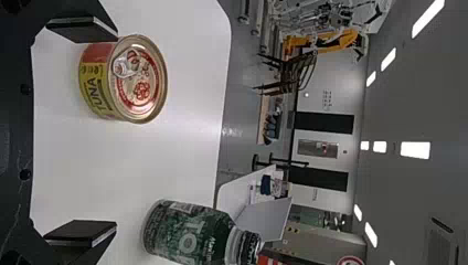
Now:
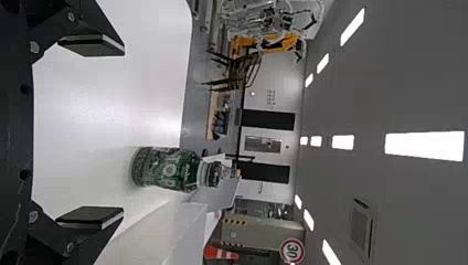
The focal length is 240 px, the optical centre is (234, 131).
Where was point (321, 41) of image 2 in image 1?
[387, 34]
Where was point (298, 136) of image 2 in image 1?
[358, 140]
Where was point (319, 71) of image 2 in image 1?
[383, 68]
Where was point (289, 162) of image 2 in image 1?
[347, 169]
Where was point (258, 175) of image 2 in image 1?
[313, 180]
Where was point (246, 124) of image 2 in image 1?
[299, 127]
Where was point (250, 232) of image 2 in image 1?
[303, 241]
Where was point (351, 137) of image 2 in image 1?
[426, 144]
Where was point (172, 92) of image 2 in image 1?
[205, 120]
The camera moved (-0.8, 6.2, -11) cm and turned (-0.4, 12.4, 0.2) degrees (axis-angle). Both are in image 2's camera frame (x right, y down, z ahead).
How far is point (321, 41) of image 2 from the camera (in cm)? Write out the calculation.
Match in image 1: (387, 34)
Lens distortion: small
With the camera's turn undone = (387, 34) rotated by (0.4, -12.4, -0.2) degrees = (322, 42)
Parallax in x = 322 - 321 = 1 px, too small to triangulate
Depth ~ 794.1 cm
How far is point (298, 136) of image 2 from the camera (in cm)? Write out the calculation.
Match in image 1: (358, 140)
Lens distortion: small
With the camera's turn undone = (358, 140) rotated by (0.4, -12.4, -0.2) degrees = (298, 137)
Parallax in y = 137 - 136 = 1 px, too small to triangulate
Depth ~ 1027.9 cm
